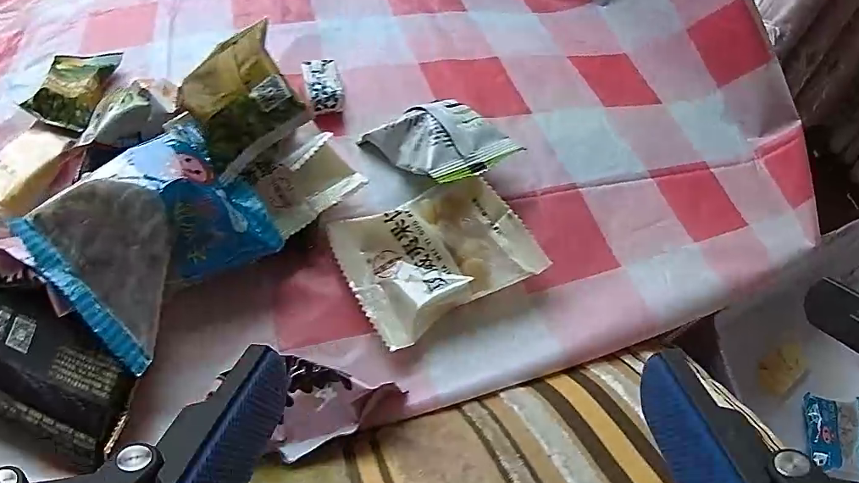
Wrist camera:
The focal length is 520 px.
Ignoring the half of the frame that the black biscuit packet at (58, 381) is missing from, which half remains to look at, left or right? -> Left.
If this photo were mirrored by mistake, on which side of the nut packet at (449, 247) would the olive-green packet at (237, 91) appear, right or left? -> Right.
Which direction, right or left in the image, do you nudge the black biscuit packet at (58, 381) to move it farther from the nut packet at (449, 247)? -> Left.
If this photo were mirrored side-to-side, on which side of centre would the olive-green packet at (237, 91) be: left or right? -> Right.
